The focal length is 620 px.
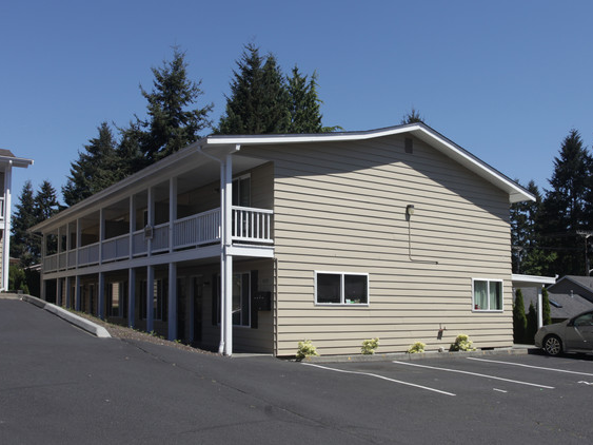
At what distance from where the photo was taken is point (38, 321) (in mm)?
15687

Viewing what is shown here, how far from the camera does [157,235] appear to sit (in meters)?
19.0

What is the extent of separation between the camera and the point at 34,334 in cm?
1356

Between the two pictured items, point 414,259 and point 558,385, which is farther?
point 414,259

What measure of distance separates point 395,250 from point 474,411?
29.1ft

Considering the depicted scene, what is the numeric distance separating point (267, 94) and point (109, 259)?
1916 cm

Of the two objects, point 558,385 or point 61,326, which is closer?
point 558,385

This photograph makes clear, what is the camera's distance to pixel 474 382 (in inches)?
493

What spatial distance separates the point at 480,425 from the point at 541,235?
199 feet

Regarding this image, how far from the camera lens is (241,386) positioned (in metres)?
10.0

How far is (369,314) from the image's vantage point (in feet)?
56.5

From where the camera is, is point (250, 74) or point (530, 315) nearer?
point (530, 315)

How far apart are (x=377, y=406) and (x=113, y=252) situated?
1545 cm

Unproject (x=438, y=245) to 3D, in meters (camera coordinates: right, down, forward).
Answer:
(4.36, 0.69, 19.14)

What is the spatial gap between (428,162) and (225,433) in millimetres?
13839

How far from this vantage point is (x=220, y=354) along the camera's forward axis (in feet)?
47.6

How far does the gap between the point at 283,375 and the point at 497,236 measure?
1177cm

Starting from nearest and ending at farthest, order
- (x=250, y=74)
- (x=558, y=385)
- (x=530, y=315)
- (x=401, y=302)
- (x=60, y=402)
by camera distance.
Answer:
1. (x=60, y=402)
2. (x=558, y=385)
3. (x=401, y=302)
4. (x=530, y=315)
5. (x=250, y=74)

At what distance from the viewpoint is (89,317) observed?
1695cm

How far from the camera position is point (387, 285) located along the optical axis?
17.7m

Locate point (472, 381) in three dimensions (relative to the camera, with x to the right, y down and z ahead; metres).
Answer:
(3.57, 3.21, 12.67)

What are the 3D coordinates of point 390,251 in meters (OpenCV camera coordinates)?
(2.70, 0.83, 17.95)

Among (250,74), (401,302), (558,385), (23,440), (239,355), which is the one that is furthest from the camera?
(250,74)
